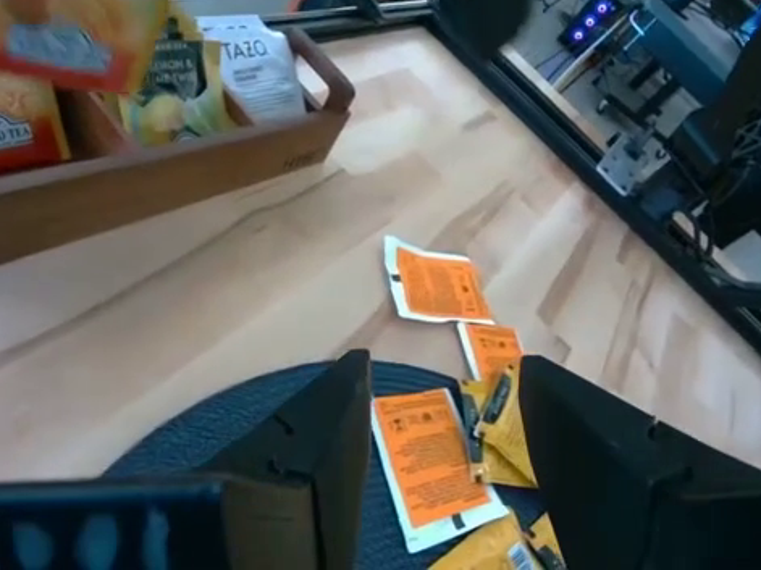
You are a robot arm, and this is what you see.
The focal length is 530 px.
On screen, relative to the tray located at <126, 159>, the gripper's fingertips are lower.
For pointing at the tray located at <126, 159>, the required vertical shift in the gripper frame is up.
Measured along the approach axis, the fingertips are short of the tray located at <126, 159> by 157 mm.
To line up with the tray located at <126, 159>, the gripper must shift left.
